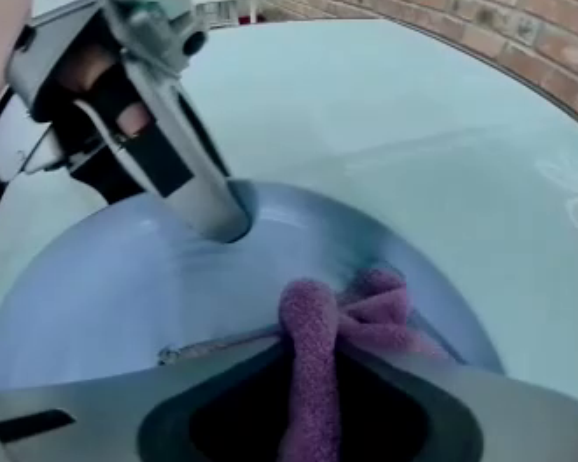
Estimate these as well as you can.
**How far away from the viewer does point (x=183, y=179) sit?**
11.4 centimetres

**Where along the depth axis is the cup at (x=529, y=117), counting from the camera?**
The camera can't see the cup from here.

